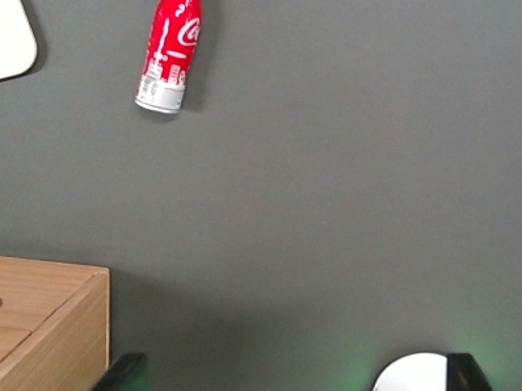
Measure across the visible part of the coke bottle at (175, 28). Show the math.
Actual size ~ 5.2 cm
Opposite edges: (152, 23), (198, 34)
Apparent size = sqrt((198 - 152)**2 + (34 - 23)**2) = 47 px
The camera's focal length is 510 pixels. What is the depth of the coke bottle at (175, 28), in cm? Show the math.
Distance = focal length * actual size / apparent size = 510 * 5.2 / 47 = 56.4 cm
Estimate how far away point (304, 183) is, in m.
0.660
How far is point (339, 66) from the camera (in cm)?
62.3
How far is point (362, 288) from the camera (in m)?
0.701
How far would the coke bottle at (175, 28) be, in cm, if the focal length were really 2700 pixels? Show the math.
Distance = focal length * actual size / apparent size = 2700 * 5.2 / 47 = 298.7 cm
